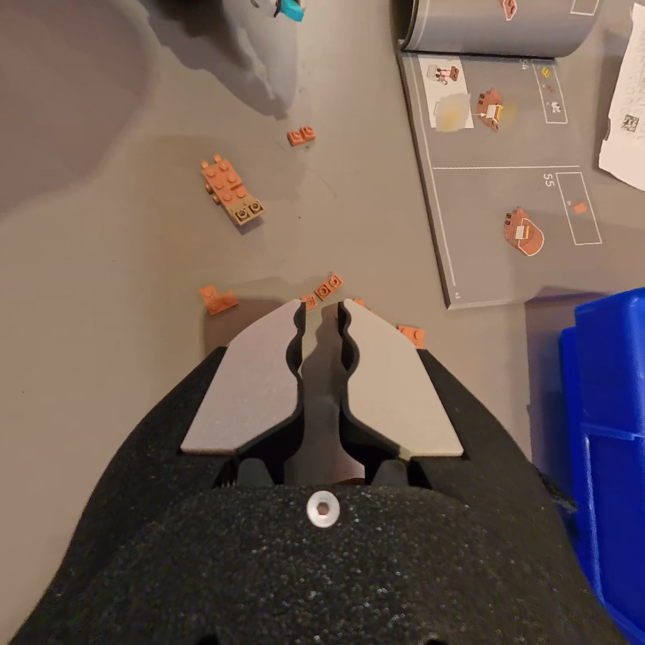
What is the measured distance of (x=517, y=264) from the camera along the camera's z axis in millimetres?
176

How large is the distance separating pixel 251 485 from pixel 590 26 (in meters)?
0.330

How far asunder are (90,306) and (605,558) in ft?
0.903

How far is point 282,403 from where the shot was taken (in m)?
0.074

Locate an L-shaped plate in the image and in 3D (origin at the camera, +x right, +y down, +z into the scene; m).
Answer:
[218, 299], at (-0.057, -0.012, 0.148)

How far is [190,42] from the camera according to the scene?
0.177 metres

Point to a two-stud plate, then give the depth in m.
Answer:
(328, 287), 0.157 m

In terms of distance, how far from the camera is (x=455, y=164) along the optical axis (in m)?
0.184

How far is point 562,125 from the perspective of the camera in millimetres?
201

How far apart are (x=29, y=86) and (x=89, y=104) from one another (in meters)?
0.034

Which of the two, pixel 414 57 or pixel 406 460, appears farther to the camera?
pixel 414 57

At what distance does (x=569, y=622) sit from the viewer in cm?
3.8

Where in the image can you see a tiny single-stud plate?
[309,301]

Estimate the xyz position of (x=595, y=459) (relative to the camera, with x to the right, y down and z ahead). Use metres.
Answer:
(0.130, 0.065, 0.129)

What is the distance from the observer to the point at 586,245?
0.612ft

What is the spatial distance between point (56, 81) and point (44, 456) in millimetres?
211

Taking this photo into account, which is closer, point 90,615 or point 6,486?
point 90,615

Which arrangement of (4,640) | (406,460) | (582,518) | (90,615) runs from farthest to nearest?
(582,518) > (4,640) > (406,460) > (90,615)

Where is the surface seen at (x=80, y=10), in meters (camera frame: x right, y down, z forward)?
(-0.153, -0.197, 0.171)

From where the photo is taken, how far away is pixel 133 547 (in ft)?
0.146
